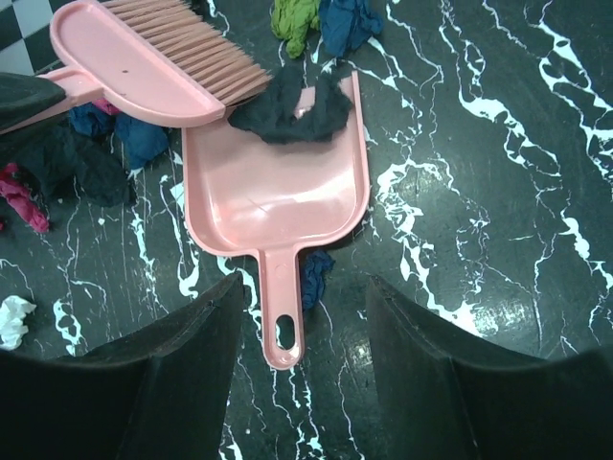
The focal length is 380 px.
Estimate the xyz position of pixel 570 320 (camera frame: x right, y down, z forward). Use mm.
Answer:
(177, 58, 249)

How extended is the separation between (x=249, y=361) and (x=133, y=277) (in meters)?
0.125

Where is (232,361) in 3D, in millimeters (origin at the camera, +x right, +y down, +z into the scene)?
(-26, 45, 132)

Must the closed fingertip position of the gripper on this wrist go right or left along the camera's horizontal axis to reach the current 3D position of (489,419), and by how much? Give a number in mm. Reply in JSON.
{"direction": "right", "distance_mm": 29}

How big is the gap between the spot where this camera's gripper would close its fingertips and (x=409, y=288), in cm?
14.6

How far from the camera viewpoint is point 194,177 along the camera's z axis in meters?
0.298

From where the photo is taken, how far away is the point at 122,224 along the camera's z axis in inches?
12.85

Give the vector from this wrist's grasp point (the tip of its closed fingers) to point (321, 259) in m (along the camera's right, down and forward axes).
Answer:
(0.012, -0.001, 0.129)

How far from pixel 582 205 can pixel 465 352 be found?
0.237 m

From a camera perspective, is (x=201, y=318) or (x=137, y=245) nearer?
(x=201, y=318)

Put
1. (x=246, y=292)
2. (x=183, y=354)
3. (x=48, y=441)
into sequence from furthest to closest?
(x=246, y=292) → (x=183, y=354) → (x=48, y=441)

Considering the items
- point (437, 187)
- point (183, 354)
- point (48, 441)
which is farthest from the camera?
point (437, 187)

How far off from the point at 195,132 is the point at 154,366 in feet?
0.888

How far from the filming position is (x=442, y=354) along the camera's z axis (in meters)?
0.073

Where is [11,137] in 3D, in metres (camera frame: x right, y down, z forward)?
(-0.147, -0.048, 0.185)

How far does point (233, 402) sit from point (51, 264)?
0.690 feet

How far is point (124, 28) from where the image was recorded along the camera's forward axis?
24.4 centimetres

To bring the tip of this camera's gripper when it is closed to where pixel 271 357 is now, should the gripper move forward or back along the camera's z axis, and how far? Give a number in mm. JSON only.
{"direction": "forward", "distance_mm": 99}

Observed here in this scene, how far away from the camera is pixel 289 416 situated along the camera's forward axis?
28.9 cm

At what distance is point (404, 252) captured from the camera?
27.4 centimetres

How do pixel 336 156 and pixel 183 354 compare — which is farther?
pixel 336 156

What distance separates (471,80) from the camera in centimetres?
26.7

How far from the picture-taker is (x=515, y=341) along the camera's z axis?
25.6 cm

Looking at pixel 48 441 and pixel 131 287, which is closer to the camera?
pixel 48 441

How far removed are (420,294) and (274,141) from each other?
15.8 centimetres

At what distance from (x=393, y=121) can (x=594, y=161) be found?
0.136m

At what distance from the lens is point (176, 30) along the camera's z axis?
270mm
